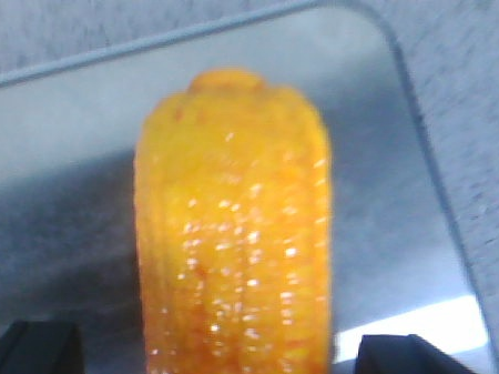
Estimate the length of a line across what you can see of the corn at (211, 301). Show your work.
Physical size ≈ 4.2 cm
Opposite edges: (142, 301), (327, 301)
Size in the image = 327 − 142 = 185 px
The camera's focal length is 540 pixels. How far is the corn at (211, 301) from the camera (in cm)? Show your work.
Depth = focal length × physical size ÷ size in the image = 540 × 4.2 ÷ 185 = 12.3 cm
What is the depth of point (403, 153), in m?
0.18
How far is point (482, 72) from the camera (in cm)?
21.8
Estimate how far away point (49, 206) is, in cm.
16.4
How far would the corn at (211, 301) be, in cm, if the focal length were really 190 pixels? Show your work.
Depth = focal length × physical size ÷ size in the image = 190 × 4.2 ÷ 185 = 4.3 cm
